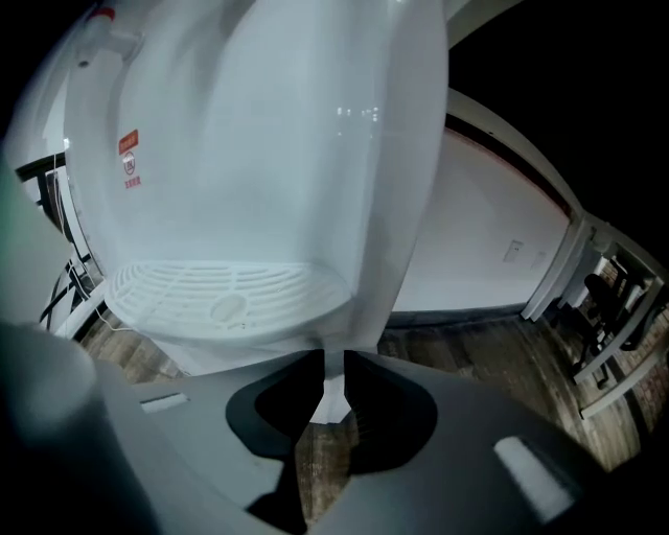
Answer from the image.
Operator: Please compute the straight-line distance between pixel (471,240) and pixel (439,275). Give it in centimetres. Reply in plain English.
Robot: Measured in 3D, the distance from pixel (471,240) to pixel (439,275) is 13.6 centimetres.
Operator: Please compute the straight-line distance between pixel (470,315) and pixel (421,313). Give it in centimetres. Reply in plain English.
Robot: Measured in 3D, the distance from pixel (470,315) to pixel (421,313) is 25.7 centimetres.
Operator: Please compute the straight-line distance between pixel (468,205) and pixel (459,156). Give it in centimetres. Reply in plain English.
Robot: Measured in 3D, the distance from pixel (468,205) to pixel (459,156) is 12.0 centimetres.
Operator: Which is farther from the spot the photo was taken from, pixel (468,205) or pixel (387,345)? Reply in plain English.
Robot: Of the two, pixel (468,205) and pixel (387,345), the farther is pixel (387,345).
